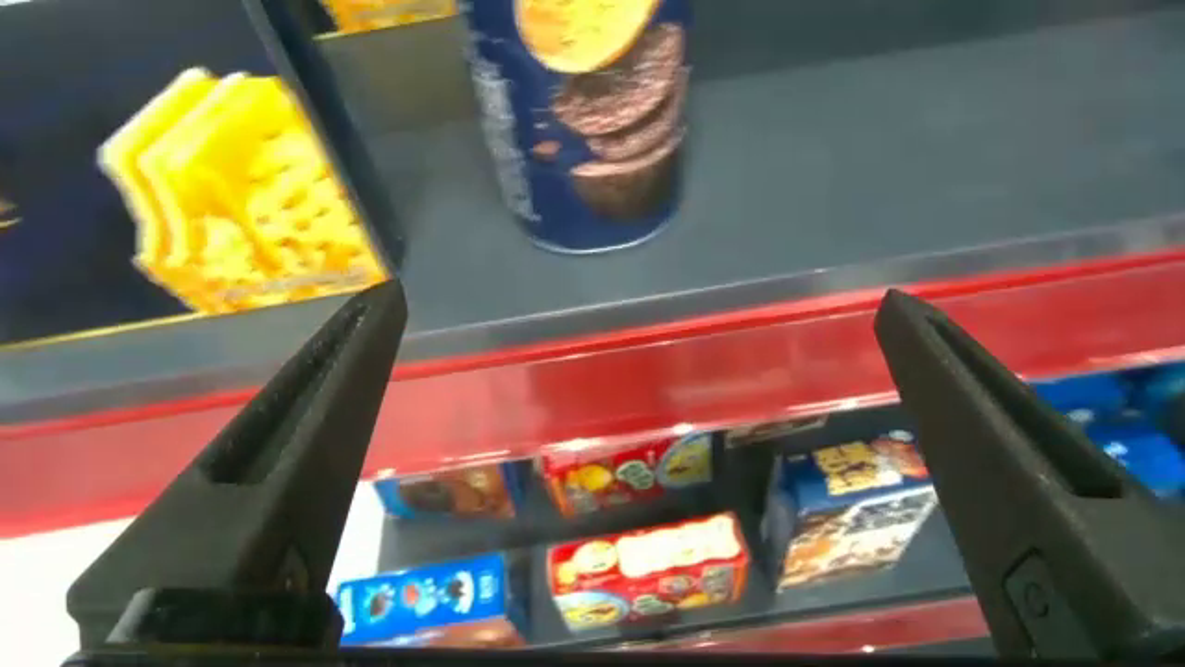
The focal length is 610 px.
Prompt: From the camera's view, does the red shelf lip at pixel 780,360 sit to the right or to the left of the blue can at pixel 578,62?
Response: Right

Prompt: Which way does the cracker box at pixel 643,573 need to move relative to the camera to reach the red shelf lip at pixel 780,360, farther or closer?
Response: Closer

Prompt: What camera-frame translation would place the cracker box at pixel 643,573 exactly where the blue can at pixel 578,62 is (left/right, up/down, forward/back)? (in m)
Response: 0.041 m to the left / 0.244 m up / 0.285 m back

